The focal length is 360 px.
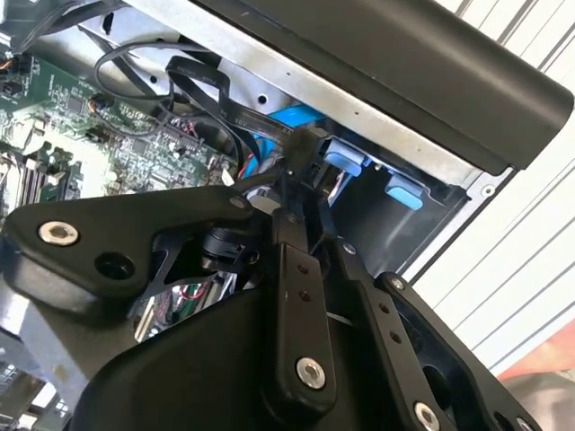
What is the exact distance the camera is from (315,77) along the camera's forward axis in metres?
0.125

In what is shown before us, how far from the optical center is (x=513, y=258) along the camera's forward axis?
0.339m

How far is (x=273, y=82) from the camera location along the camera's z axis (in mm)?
127

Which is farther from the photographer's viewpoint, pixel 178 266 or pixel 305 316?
pixel 178 266

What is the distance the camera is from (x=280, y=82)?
0.417ft

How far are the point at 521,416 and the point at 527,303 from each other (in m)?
0.346

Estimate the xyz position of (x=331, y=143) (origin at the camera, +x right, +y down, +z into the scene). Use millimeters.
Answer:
(19, -30, 151)

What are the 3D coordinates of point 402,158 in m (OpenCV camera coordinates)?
(0.045, -0.021, 0.137)

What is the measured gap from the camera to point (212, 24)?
0.120 m

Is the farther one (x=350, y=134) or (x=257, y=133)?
(x=350, y=134)

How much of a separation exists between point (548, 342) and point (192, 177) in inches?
20.58

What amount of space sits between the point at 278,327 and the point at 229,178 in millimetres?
197

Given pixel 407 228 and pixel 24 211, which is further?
pixel 407 228

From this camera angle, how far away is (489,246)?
1.103 ft

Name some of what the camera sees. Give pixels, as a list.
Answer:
- black disk wire [238, 118]

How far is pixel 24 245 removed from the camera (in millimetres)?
63

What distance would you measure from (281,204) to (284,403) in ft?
0.266

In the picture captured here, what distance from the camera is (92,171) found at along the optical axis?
31.8 centimetres
